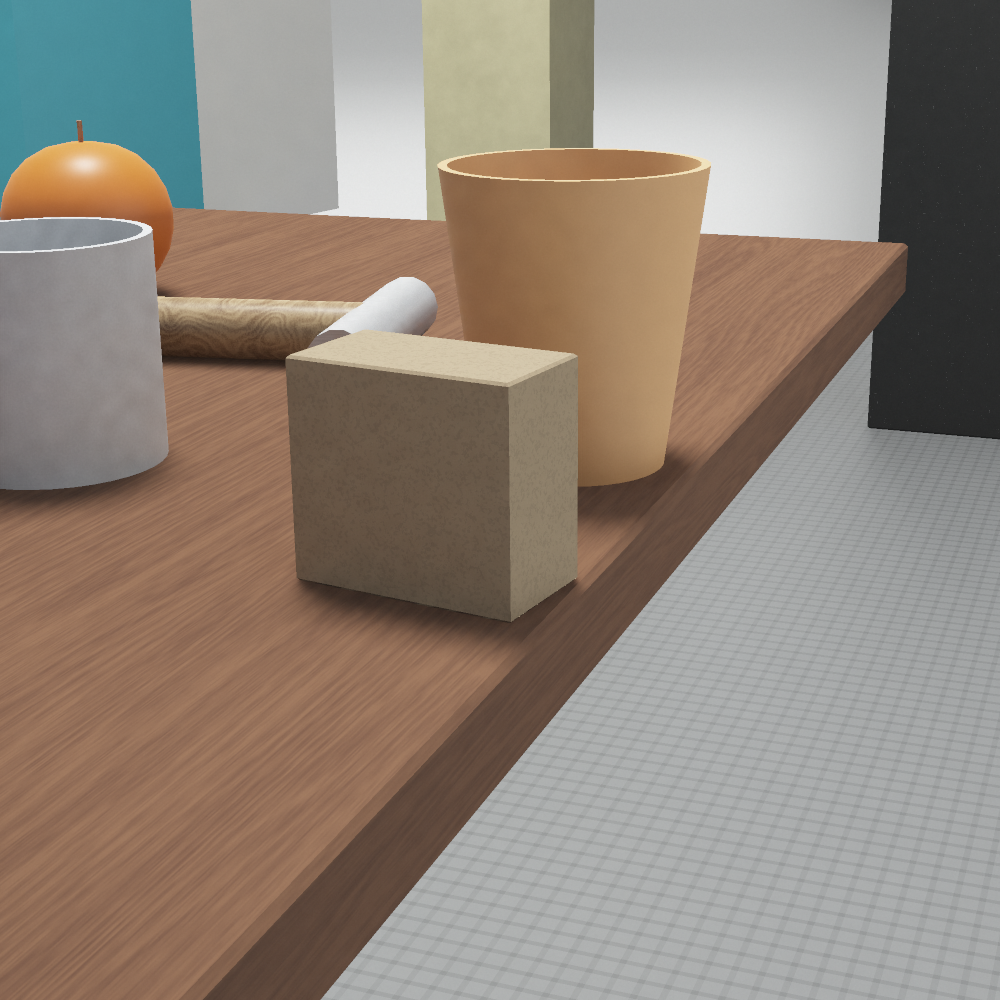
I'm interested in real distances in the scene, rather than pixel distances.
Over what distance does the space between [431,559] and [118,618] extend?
0.270 feet

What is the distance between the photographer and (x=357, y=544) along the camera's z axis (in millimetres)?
450

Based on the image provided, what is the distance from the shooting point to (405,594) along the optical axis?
44.7 cm

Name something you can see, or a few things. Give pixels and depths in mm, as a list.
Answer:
- cup (584, 279): 513 mm

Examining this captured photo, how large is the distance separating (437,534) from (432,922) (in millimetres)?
1264

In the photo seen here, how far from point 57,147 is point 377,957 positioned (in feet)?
3.186

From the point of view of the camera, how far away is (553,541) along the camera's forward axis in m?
0.446

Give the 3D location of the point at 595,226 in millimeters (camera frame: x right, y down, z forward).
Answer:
(28, -81, 506)

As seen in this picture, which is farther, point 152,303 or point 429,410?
point 152,303

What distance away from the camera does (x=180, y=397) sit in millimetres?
656

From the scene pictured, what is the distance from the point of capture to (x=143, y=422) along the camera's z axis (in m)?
0.560

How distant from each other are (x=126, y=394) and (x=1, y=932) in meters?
0.277

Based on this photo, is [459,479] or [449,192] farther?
[449,192]

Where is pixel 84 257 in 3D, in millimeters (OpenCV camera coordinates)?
(-129, -75, 529)

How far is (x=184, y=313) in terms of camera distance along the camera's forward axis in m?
0.704

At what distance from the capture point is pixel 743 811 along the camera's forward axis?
1.837 meters

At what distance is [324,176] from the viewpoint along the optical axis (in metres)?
6.055

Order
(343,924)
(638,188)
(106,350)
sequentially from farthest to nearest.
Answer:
1. (106,350)
2. (638,188)
3. (343,924)
